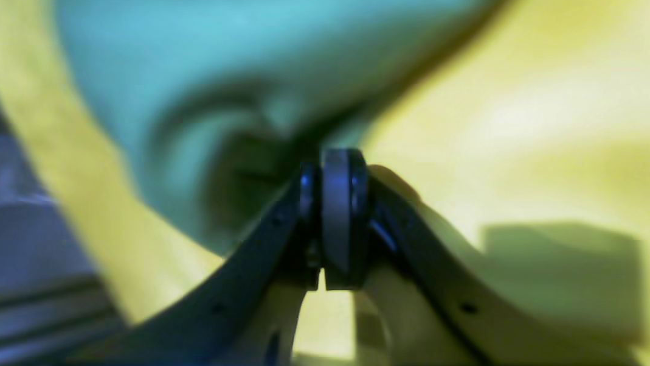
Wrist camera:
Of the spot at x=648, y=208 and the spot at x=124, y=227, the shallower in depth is the spot at x=648, y=208.
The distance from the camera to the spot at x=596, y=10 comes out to 108 mm.
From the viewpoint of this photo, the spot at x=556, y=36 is 112 mm away.
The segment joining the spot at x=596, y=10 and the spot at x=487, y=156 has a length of 59 mm.
